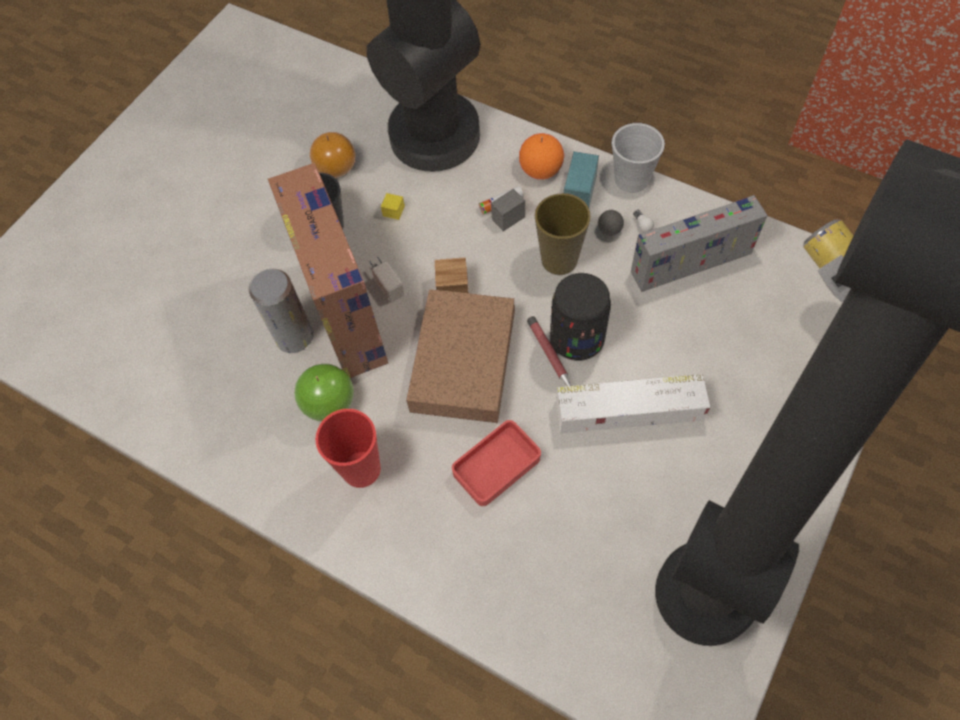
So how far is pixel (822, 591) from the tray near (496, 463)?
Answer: 1.128 metres
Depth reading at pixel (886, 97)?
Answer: 2.132 metres
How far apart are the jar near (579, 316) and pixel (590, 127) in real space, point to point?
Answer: 1.587 metres
